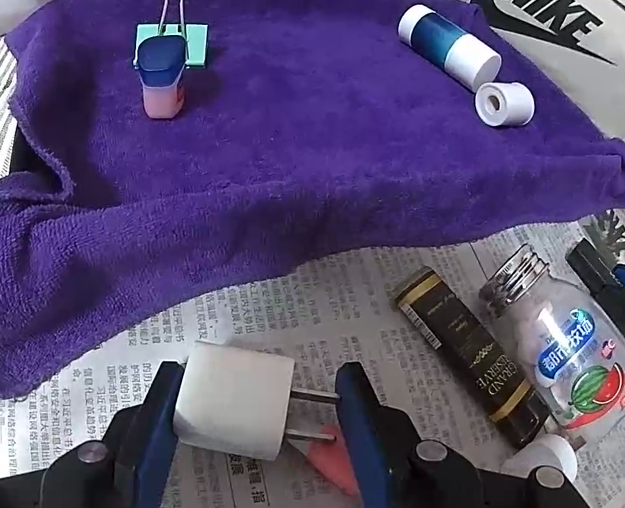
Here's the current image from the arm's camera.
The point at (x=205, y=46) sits 20.8 centimeters from the camera.
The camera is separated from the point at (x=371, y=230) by 15.5 centimeters.
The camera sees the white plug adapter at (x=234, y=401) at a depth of 9.8 centimeters.
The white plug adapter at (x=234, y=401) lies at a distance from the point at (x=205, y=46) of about 19.5 centimeters.
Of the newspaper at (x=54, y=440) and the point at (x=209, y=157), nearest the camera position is the newspaper at (x=54, y=440).
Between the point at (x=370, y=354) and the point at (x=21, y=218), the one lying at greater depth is the point at (x=370, y=354).
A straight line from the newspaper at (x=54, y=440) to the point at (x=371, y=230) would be 13.2 centimeters long.
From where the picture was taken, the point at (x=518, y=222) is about 19.5 centimeters away.
